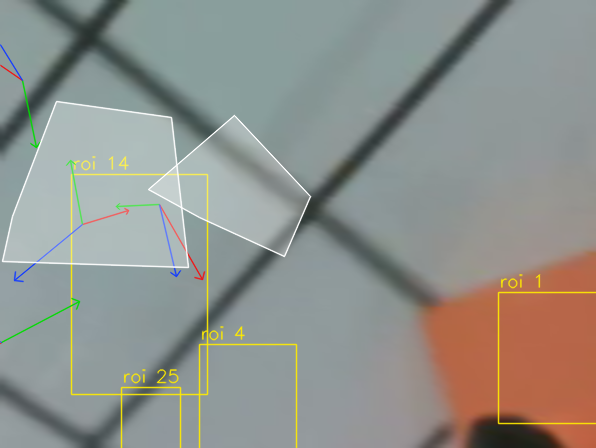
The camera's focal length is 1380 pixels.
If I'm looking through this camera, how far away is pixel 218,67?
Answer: Approximately 221 millimetres
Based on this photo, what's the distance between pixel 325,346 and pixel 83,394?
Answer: Approximately 43 millimetres
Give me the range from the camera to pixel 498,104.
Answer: Approximately 230 millimetres
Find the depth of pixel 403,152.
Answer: Approximately 232 millimetres
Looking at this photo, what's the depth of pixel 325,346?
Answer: Approximately 245 millimetres
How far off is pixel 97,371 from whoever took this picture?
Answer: Approximately 241 millimetres
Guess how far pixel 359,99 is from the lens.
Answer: Approximately 227 millimetres
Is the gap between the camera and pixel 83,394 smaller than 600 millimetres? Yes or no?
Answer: Yes
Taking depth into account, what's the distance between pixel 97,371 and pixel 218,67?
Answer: Approximately 59 millimetres
